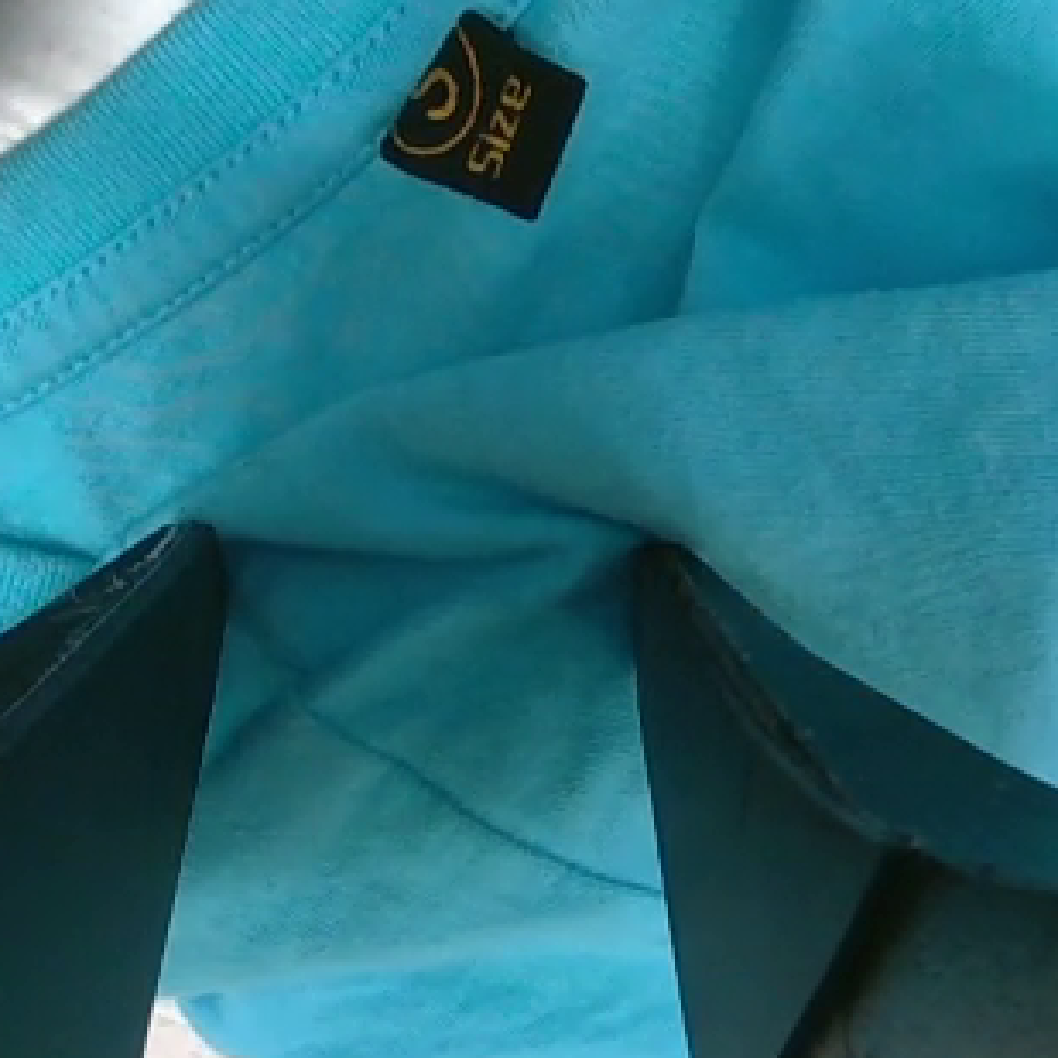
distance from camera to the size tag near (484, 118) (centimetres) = 13.1
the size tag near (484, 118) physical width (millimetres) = 15
